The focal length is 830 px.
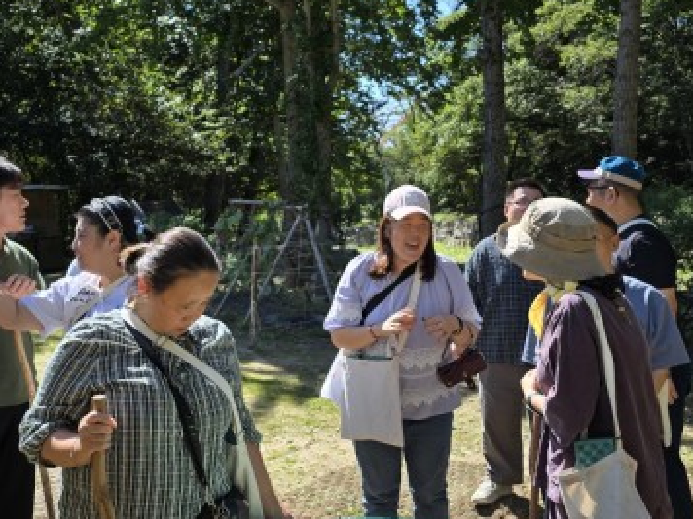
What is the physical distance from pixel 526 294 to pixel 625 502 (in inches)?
102

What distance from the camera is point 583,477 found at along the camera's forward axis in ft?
8.78

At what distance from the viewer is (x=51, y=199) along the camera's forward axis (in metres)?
21.5

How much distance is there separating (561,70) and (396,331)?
2734 cm

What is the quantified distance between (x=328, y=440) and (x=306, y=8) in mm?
12125

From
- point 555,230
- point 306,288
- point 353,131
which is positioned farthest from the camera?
point 353,131

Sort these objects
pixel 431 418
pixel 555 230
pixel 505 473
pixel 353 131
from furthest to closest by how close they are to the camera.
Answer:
pixel 353 131, pixel 505 473, pixel 431 418, pixel 555 230

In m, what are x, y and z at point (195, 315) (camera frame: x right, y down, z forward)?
(-0.43, 0.16, 2.34)

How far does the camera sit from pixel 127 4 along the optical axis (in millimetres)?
19043

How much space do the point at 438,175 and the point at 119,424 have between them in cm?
2899

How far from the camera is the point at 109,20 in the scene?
18830 millimetres

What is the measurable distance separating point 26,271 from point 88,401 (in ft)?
5.17

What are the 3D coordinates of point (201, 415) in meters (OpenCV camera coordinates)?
(-0.42, 0.45, 2.37)

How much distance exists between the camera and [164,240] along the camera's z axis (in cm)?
232

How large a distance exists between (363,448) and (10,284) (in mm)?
1725

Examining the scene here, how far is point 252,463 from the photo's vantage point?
2.56 metres

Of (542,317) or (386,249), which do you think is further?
(386,249)

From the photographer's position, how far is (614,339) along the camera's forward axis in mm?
2760

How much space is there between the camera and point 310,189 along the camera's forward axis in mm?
16642

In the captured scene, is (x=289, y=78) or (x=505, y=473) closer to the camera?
(x=505, y=473)

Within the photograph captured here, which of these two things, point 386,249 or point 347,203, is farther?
point 347,203

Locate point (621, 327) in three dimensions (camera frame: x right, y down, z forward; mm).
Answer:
(905, 225, 2806)

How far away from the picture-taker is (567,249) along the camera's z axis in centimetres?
283
